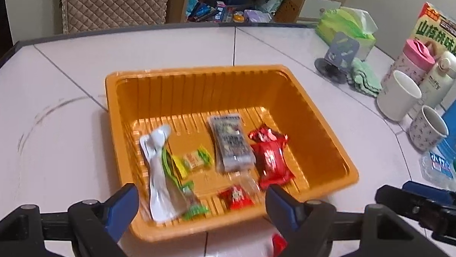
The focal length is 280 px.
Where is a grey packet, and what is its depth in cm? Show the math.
Location: (231, 145)
Endpoints: (214, 146), (247, 139)
Size in pixels = sqrt((247 - 214)^2 + (146 - 139)^2) = 34 px
Actual size ≈ 4.4 cm
Distance from the camera = focal length * actual size / size in pixels = 280 * 4.4 / 34 = 36.2 cm
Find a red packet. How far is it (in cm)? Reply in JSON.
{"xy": [271, 157], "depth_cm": 35.2}
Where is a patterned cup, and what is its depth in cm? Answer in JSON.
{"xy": [428, 128], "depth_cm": 44.2}
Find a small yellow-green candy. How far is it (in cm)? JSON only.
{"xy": [195, 161], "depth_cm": 34.5}
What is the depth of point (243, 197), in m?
0.313
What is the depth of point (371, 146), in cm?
45.9
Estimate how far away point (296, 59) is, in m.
0.596
